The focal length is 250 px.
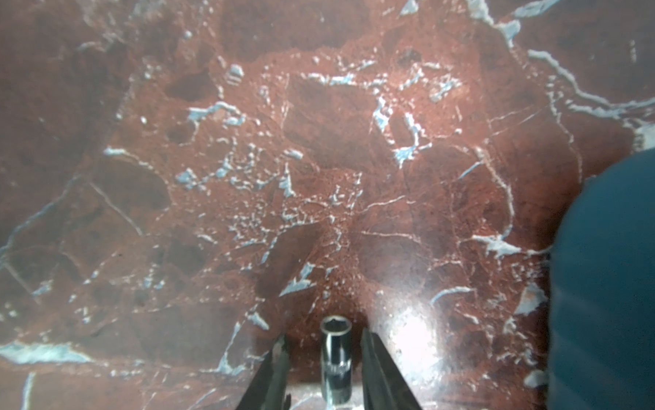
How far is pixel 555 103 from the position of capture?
0.304ft

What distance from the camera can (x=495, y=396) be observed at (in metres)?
0.10

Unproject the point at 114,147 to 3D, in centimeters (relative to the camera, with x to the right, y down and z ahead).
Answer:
(-7.8, -2.0, 9.0)

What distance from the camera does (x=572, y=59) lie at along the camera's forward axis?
9.1 centimetres

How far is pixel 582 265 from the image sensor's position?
79 mm

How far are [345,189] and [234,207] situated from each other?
4.3 cm

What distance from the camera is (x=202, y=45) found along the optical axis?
0.09m

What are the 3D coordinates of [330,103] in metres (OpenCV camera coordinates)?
(0.001, -0.035, 0.091)

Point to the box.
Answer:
(622, 270)

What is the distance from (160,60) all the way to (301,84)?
2.00 inches

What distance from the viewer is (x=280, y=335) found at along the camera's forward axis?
0.311 ft

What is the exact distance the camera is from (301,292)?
3.79 inches

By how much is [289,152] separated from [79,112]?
7.7 cm

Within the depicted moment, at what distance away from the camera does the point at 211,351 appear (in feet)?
0.32

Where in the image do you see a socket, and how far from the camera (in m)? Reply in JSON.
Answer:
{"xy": [335, 358], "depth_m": 0.087}

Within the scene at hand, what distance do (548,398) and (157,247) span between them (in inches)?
6.29
